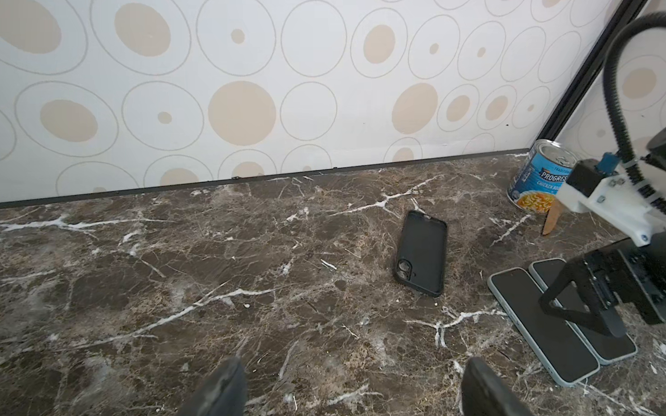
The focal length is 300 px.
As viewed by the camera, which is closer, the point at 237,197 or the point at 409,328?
the point at 409,328

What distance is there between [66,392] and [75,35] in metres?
0.361

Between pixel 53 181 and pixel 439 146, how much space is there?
0.699 meters

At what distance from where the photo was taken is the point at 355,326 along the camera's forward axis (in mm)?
376

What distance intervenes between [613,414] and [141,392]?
51.5 cm

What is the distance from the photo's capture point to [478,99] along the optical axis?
63.6 centimetres

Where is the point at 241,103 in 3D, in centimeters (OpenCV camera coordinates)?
(-14.2, -15.4, 48.8)

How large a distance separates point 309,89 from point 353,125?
4.44 inches

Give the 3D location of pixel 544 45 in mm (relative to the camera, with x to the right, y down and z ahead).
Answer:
(440, -315, 594)

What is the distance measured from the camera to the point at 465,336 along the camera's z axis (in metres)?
0.382

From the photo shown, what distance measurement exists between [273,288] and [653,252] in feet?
1.279

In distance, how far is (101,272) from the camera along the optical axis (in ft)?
1.269

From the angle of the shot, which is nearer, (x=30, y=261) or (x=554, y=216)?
(x=30, y=261)

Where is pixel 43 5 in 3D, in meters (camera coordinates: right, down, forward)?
(-0.315, -0.207, 0.348)

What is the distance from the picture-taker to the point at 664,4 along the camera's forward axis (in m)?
0.536

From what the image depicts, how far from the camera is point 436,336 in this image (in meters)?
0.378

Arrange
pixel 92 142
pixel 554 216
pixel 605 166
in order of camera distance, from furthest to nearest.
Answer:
pixel 554 216 > pixel 92 142 > pixel 605 166

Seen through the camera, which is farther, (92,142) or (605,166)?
(92,142)

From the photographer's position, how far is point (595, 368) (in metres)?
0.360

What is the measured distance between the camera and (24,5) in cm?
34.4

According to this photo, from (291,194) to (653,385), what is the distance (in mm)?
557

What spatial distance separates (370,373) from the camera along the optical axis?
34.0 centimetres

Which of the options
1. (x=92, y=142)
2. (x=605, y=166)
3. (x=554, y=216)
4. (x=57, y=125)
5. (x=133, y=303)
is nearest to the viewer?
(x=605, y=166)
